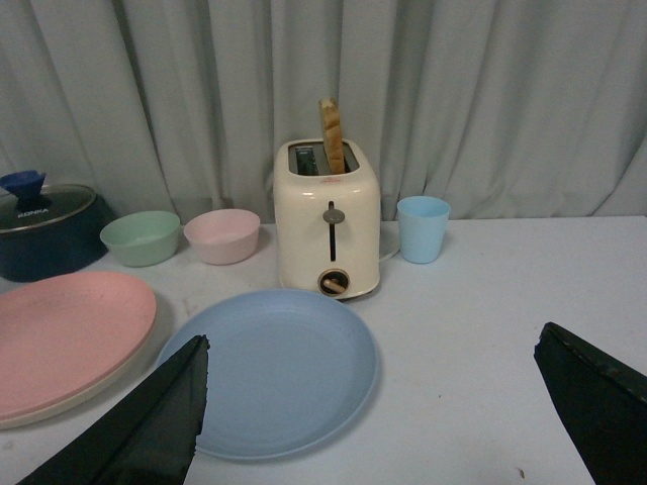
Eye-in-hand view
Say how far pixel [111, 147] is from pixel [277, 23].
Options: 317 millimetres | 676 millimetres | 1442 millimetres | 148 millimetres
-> 317 millimetres
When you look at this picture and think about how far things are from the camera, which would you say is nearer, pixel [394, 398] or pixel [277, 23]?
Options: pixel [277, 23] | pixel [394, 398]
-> pixel [394, 398]
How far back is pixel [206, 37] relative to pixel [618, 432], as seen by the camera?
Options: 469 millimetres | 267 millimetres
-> 469 millimetres
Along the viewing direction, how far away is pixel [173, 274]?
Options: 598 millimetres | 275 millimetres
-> 598 millimetres
